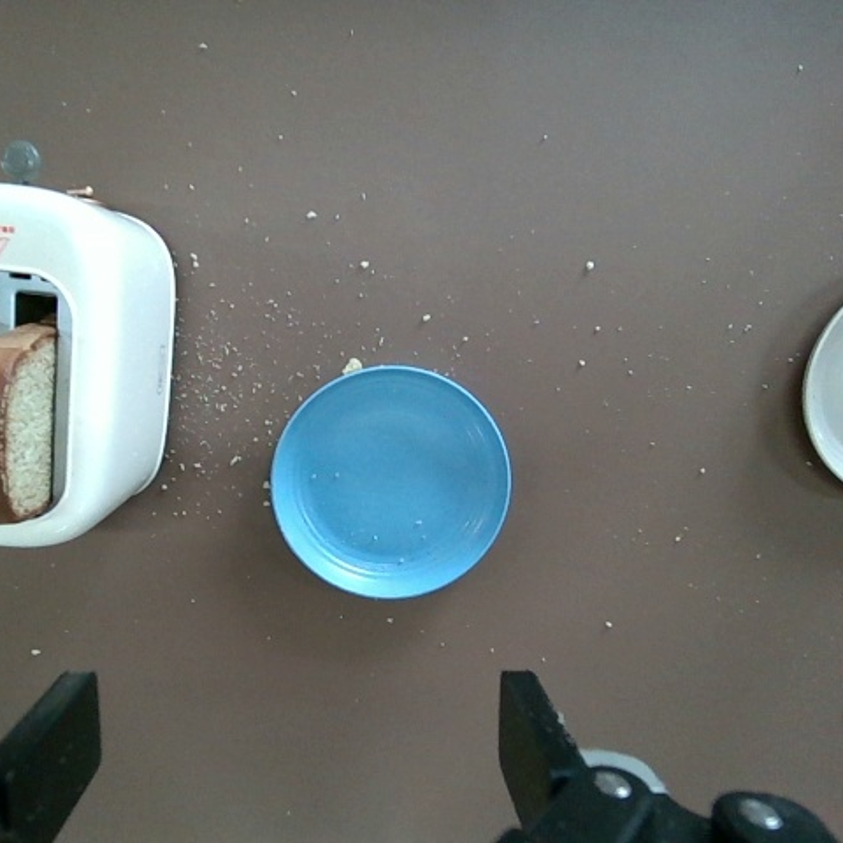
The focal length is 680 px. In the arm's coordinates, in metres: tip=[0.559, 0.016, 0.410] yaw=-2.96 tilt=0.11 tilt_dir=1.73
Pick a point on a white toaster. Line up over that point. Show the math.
White toaster: pixel (28, 253)
Spot straight below the gripper: (333, 410)
Offset right in the picture ≈ -0.170 m
Offset up in the picture ≈ 0.120 m
Picture right, in the arm's axes = (cos(yaw), sin(yaw)) = (cos(-2.96), sin(-2.96)) = (-0.984, -0.181)
Picture up, in the arm's axes = (-sin(yaw), cos(yaw)) = (0.181, -0.984)
Move = offset right · picture right + offset up · picture up = -0.170 · (-0.984, -0.181) + 0.120 · (0.181, -0.984) = (0.189, -0.087) m
Goal = tip + move = (0.559, 0.016) + (0.189, -0.087) = (0.748, -0.071) m
Distance to move = √(0.189² + (-0.087)²) = 0.208 m
Lined up before the move (within 0.02 m)? 0.208 ≥ 0.02, so no
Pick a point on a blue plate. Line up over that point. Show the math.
Blue plate: pixel (392, 464)
Spot straight below the gripper: (333, 410)
Offset right in the picture ≈ 0.048 m
Offset up in the picture ≈ -0.048 m
Picture right, in the arm's axes = (cos(yaw), sin(yaw)) = (cos(-2.96), sin(-2.96)) = (-0.984, -0.181)
Picture up, in the arm's axes = (-sin(yaw), cos(yaw)) = (0.181, -0.984)
Move = offset right · picture right + offset up · picture up = 0.048 · (-0.984, -0.181) + (-0.048) · (0.181, -0.984) = (-0.056, 0.039) m
Goal = tip + move = (0.559, 0.016) + (-0.056, 0.039) = (0.503, 0.055) m
Distance to move = √((-0.056)² + 0.039²) = 0.068 m
Lined up before the move (within 0.02 m)? 0.068 ≥ 0.02, so no
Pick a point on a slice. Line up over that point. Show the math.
Slice: pixel (9, 431)
Spot straight below the gripper: (333, 410)
Offset right in the picture ≈ -0.162 m
Offset up in the picture ≈ 0.028 m (measured in the arm's xy plane; from this camera angle, the point appears below the landing spot)
Picture right, in the arm's axes = (cos(yaw), sin(yaw)) = (cos(-2.96), sin(-2.96)) = (-0.984, -0.181)
Picture up, in the arm's axes = (-sin(yaw), cos(yaw)) = (0.181, -0.984)
Move = offset right · picture right + offset up · picture up = -0.162 · (-0.984, -0.181) + 0.028 · (0.181, -0.984) = (0.164, 0.002) m
Goal = tip + move = (0.559, 0.016) + (0.164, 0.002) = (0.723, 0.018) m
Distance to move = √(0.164² + 0.002²) = 0.164 m
Lined up before the move (within 0.02 m)? 0.164 ≥ 0.02, so no
